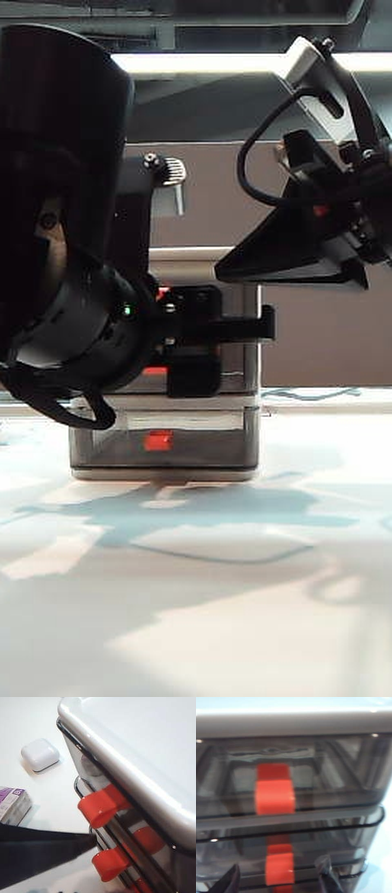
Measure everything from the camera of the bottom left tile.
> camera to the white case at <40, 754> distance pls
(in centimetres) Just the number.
39.0
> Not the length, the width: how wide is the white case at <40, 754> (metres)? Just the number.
0.040
